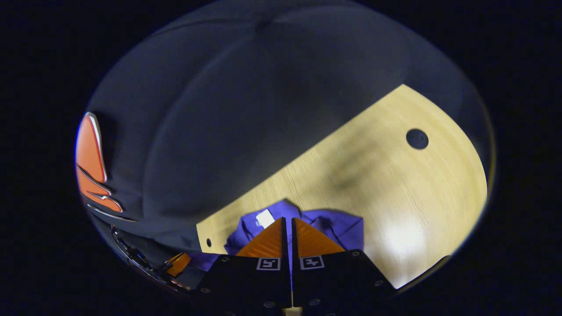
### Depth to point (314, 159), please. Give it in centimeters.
Somewhere near 35.5cm.

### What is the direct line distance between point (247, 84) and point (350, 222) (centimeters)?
Roughly 32.4cm in a straight line.

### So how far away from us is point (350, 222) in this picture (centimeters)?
Estimated at 23.0cm.

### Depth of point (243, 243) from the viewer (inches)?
The depth is 13.9in.

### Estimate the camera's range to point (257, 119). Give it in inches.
It's roughly 9.3in from the lens.

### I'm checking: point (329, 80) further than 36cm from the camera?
no

